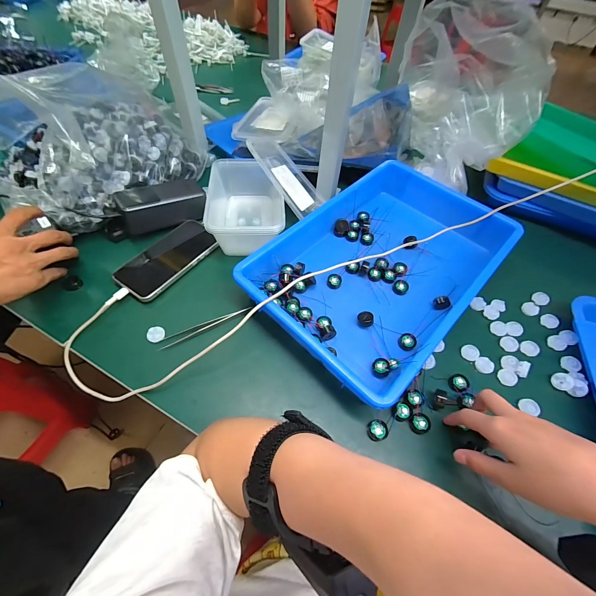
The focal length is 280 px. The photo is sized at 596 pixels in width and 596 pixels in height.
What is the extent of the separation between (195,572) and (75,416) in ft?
3.282

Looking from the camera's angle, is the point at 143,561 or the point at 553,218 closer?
the point at 143,561

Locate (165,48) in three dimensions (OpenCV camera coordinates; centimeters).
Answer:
(-21.6, -40.8, 46.6)

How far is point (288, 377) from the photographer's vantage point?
351 mm

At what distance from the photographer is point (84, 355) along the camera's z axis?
0.352 m

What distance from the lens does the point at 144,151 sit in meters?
0.476

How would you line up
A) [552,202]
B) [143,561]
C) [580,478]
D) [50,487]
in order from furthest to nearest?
[552,202]
[50,487]
[580,478]
[143,561]

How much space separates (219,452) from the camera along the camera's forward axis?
0.217 m

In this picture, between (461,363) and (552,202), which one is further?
(552,202)

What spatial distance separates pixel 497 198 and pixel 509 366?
0.343 metres

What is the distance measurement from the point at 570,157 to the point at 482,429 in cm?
58.3

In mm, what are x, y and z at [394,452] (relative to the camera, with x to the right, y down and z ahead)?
(107, 172, 316)

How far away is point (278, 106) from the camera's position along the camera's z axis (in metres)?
0.635

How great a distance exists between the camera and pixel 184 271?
16.91 inches

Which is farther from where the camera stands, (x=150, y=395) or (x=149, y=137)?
(x=149, y=137)

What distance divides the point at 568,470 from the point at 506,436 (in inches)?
1.73

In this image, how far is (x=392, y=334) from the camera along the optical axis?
15.03 inches

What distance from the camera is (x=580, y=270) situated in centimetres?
60.3

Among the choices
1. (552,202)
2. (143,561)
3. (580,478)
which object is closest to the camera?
(143,561)

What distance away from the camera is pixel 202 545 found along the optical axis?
0.557 ft

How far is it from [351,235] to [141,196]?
14.18 inches

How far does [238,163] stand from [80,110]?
0.311 meters

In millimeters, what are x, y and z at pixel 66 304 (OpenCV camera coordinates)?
(-326, 9, 402)
